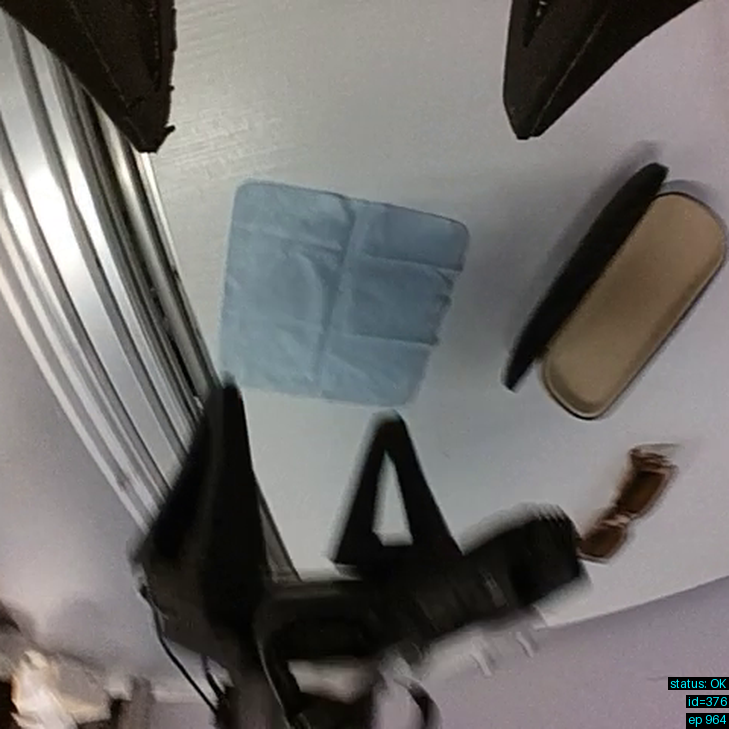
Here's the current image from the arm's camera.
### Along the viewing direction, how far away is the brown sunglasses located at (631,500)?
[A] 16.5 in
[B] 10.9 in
[A]

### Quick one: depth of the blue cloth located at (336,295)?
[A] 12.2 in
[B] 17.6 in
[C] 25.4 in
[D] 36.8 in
[A]

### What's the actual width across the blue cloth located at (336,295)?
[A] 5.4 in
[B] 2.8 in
[A]

